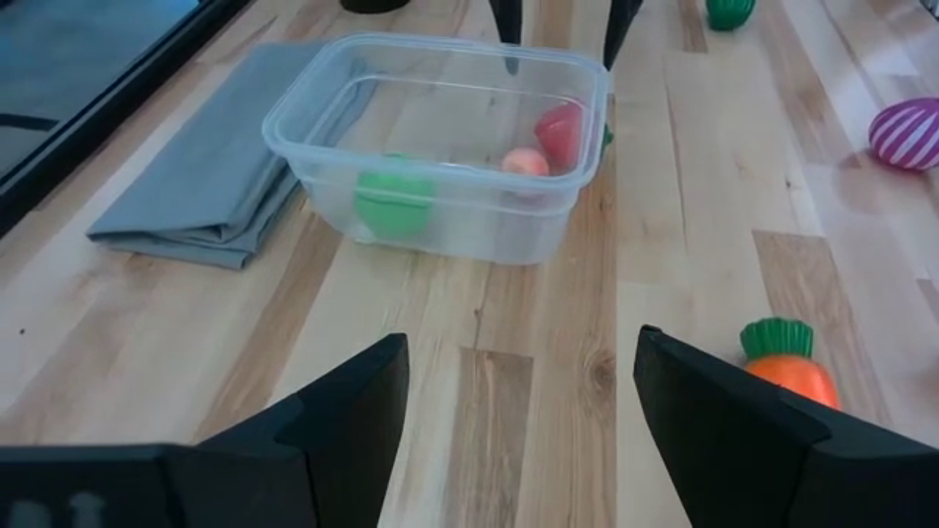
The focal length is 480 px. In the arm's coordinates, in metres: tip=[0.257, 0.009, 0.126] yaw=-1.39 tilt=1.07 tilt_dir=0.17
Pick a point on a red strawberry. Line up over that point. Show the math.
Red strawberry: at (559, 123)
Going straight down, the gripper lands at: (493, 513)
Gap right in the picture ~ 0.047 m
Gap up in the picture ~ 0.220 m
Picture right, in the arm's axes = (cos(yaw), sin(yaw)) = (cos(-1.39), sin(-1.39)) = (0.180, -0.984)
Picture up, in the arm's axes = (-sin(yaw), cos(yaw)) = (0.984, 0.180)
Move = gap right * picture right + gap up * picture up = 0.047 * (0.180, -0.984) + 0.220 * (0.984, 0.180) = (0.225, -0.007) m
New position = tip + move = (0.257, 0.009) + (0.225, -0.007) = (0.482, 0.002) m
Length of the move = sqrt(0.225**2 + (-0.007)**2) = 0.225 m
Lined up already (within 0.02 m)? 0.225 >= 0.02, so no
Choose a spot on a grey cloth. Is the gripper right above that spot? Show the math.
Grey cloth: at (203, 203)
Going straight down, the gripper lands at: (493, 513)
Gap right in the picture ~ -0.182 m
Gap up in the picture ~ 0.174 m
Picture right, in the arm's axes = (cos(yaw), sin(yaw)) = (cos(-1.39), sin(-1.39)) = (0.180, -0.984)
Picture up, in the arm's axes = (-sin(yaw), cos(yaw)) = (0.984, 0.180)
Move = gap right * picture right + gap up * picture up = -0.182 * (0.180, -0.984) + 0.174 * (0.984, 0.180) = (0.138, 0.210) m
New position = tip + move = (0.257, 0.009) + (0.138, 0.210) = (0.395, 0.219) m
Length of the move = sqrt(0.138**2 + 0.210**2) = 0.251 m
Lined up (within 0.02 m)? 0.251 >= 0.02, so no
